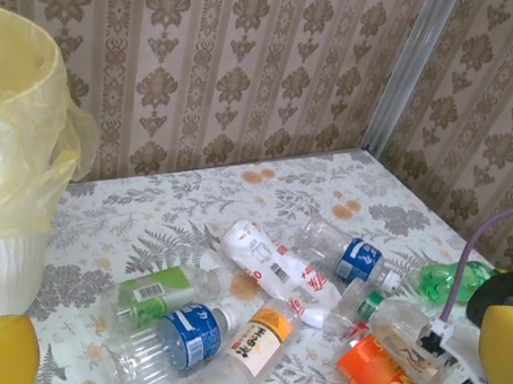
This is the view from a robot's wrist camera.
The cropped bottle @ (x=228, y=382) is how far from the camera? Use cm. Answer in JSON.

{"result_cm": 44.8}

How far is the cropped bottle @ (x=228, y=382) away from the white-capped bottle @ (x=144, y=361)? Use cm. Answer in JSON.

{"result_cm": 8.9}

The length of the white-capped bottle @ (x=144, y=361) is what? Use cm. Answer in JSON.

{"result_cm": 14.9}

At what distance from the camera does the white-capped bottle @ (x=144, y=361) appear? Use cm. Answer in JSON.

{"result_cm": 44.8}

